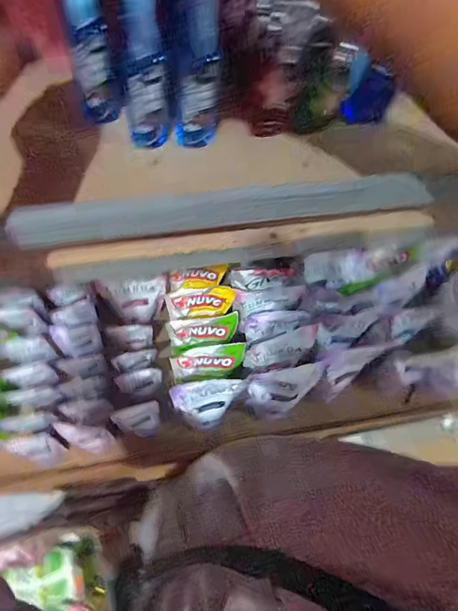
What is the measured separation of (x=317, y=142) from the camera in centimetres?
44.4

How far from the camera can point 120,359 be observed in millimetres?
648

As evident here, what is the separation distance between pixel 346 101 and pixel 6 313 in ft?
2.093

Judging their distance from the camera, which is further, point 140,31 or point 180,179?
point 180,179

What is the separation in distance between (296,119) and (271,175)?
0.223ft

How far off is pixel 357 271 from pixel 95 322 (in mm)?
556

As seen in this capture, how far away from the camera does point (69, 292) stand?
0.693 metres

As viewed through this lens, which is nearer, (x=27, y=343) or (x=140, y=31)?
(x=140, y=31)

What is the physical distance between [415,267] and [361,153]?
45.5 cm

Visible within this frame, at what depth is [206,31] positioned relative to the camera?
0.373m

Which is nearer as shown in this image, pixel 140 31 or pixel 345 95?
pixel 140 31

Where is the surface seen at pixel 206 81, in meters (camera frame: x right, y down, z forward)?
(-0.027, -0.239, 0.401)

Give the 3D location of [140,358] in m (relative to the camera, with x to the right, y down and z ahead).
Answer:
(-0.175, 0.106, 0.669)

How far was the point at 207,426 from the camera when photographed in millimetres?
655

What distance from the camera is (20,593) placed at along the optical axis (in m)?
0.650

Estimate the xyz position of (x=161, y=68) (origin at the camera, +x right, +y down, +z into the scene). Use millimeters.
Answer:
(-74, -248, 390)

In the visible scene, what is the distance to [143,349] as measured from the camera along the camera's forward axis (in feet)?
2.239

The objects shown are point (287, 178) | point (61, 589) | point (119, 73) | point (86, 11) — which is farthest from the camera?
point (61, 589)

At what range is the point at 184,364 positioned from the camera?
0.624 meters

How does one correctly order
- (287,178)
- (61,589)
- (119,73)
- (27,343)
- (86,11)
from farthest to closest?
(61,589)
(27,343)
(287,178)
(119,73)
(86,11)

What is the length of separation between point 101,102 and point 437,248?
2.365 feet

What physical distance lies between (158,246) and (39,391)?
1.352 ft

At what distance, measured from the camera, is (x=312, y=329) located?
0.649m
